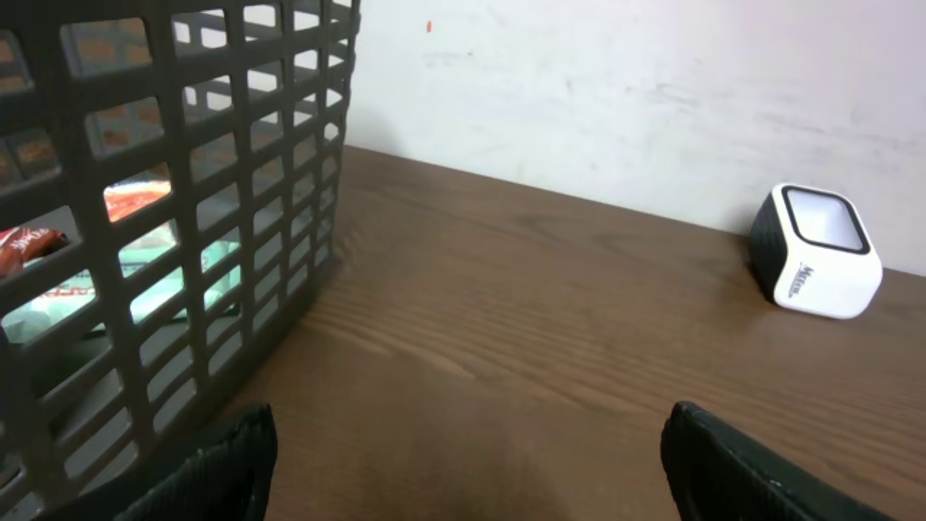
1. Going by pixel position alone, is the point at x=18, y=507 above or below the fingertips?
Below
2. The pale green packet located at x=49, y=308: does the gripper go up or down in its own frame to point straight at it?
Down
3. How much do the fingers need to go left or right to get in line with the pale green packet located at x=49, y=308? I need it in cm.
Left: 23cm
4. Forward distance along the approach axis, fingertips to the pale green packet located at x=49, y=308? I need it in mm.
Roughly 147mm
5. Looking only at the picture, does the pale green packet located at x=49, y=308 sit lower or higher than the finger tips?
Higher
